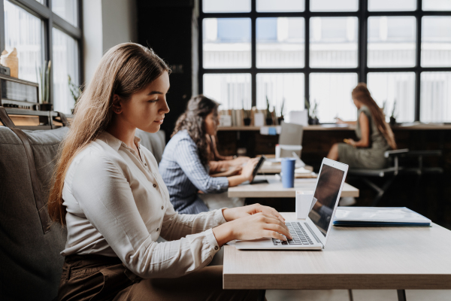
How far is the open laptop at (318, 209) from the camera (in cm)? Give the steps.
Edges: (256, 249), (346, 164)
True span ≈ 35.7 cm
Apparent span = √((346 - 256)² + (249 - 164)²) = 124 px
Focal length ≈ 350 px
Depth = focal length · true span / apparent span = 350 · 35.7 / 124 = 100.8 cm
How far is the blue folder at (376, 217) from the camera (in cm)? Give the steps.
Edges: (333, 219), (430, 220)
True span ≈ 33.3 cm
Apparent span = √((430 - 333)² + (220 - 219)²) = 97 px
Depth = focal length · true span / apparent span = 350 · 33.3 / 97 = 120.2 cm
